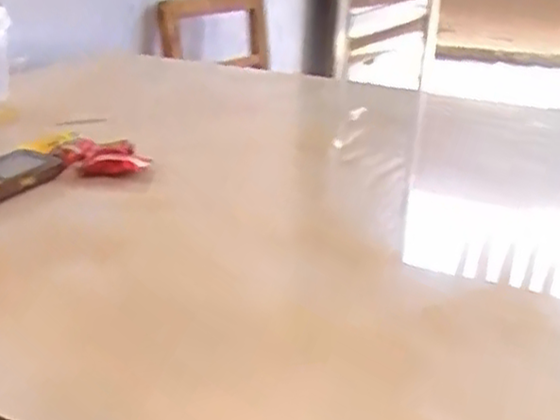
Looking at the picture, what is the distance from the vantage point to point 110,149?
69.7cm

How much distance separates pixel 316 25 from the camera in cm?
234.4

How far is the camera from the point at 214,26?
159.1 cm

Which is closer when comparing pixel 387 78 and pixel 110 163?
pixel 110 163

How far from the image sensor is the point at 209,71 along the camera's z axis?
1028 mm

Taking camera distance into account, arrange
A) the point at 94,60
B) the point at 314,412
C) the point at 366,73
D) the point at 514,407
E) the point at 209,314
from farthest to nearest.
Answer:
the point at 366,73, the point at 94,60, the point at 209,314, the point at 314,412, the point at 514,407

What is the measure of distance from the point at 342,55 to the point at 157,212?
1.928 metres

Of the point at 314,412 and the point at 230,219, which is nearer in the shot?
the point at 314,412

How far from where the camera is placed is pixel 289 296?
0.482m

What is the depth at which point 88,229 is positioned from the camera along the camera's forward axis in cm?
58.9

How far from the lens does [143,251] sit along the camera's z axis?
0.542 m

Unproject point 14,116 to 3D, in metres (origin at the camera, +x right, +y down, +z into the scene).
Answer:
(-0.309, -0.109, 0.807)

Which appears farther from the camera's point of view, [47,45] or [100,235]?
[47,45]

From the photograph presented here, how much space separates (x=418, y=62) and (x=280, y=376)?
251.8 centimetres

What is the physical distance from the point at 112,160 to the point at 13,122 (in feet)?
0.663

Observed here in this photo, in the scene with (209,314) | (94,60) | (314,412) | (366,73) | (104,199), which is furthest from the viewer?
(366,73)

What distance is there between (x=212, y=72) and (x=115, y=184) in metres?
0.408

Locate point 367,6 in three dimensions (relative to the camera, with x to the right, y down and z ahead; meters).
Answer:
(0.274, -0.637, 2.194)

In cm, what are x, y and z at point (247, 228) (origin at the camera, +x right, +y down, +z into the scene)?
(-2.5, 1.5, 54.8)

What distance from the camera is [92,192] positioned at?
2.128 feet

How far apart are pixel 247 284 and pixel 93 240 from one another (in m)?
0.153

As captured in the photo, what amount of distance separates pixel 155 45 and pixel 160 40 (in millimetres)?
26

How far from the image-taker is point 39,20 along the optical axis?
112.4 centimetres
